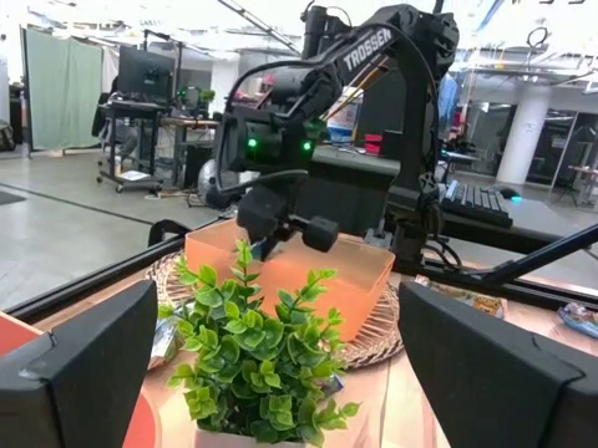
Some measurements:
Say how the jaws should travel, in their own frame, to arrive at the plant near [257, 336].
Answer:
0.2 cm left; 7.6 cm down; 9.1 cm forward
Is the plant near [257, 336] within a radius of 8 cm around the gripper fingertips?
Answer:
Nope
